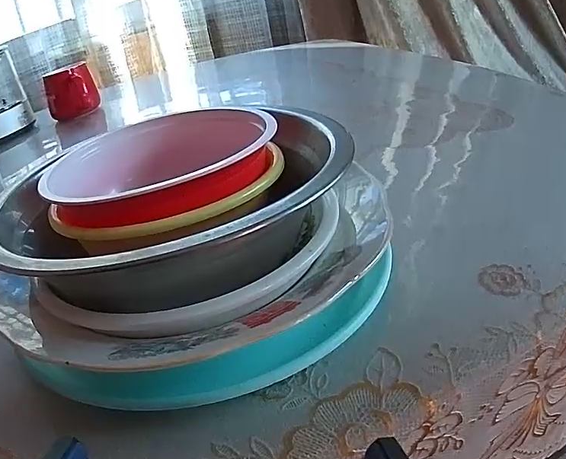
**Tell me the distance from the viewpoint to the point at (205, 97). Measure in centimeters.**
65.1 cm

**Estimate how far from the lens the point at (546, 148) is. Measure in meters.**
0.378 m

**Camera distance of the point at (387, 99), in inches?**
21.0 in

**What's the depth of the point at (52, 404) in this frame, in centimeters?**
17.9 cm

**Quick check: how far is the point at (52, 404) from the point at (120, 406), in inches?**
1.9 in

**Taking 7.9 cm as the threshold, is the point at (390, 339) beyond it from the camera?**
Yes

